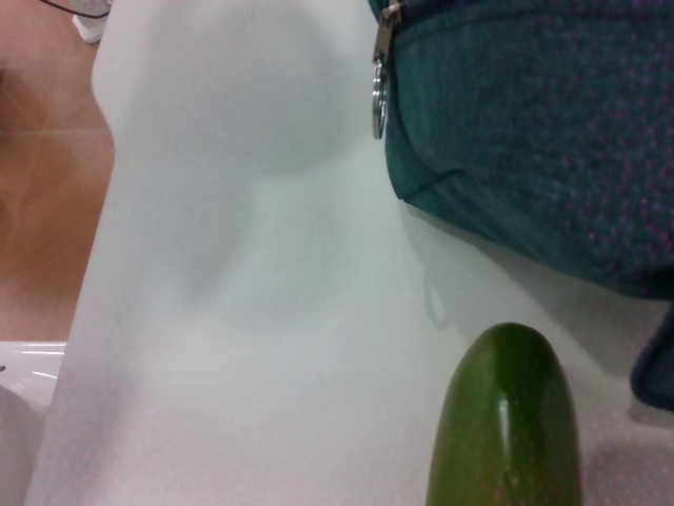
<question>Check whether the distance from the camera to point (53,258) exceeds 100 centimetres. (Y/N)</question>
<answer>Y</answer>
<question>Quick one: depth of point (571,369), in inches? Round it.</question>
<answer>Roughly 9 inches from the viewpoint.</answer>
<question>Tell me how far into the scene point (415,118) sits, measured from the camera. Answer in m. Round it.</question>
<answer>Close to 0.19 metres.</answer>
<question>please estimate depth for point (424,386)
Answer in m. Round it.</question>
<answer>It's about 0.24 metres away.</answer>
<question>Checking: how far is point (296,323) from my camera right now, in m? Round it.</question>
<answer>Maybe 0.26 metres.</answer>
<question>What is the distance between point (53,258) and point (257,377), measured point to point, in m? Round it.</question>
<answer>Estimated: 1.26 metres.</answer>
